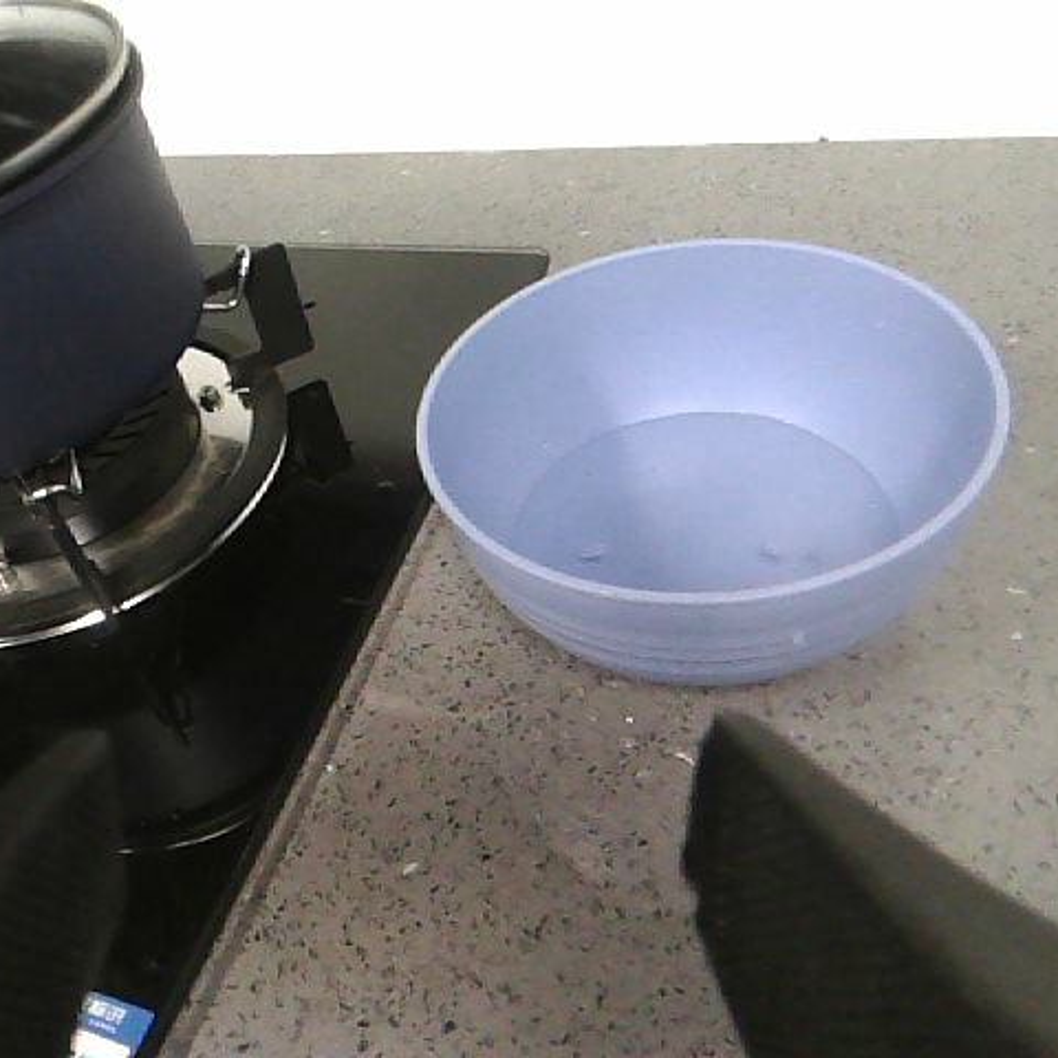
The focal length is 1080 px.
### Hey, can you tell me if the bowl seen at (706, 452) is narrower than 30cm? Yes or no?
Yes.

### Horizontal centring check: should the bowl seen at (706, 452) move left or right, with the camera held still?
Left.

